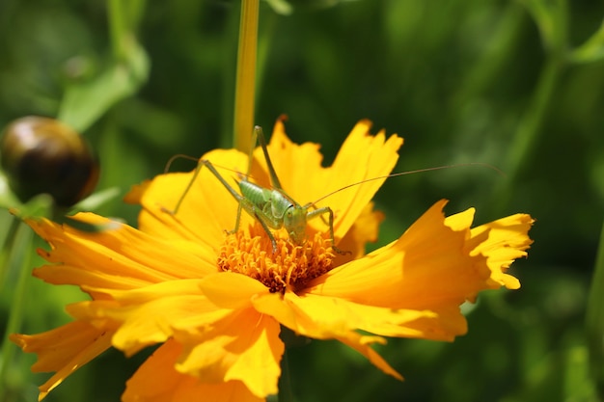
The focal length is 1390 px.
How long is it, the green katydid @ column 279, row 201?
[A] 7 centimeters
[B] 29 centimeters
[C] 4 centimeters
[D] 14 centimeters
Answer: C
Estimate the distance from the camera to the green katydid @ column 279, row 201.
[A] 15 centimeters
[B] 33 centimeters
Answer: A
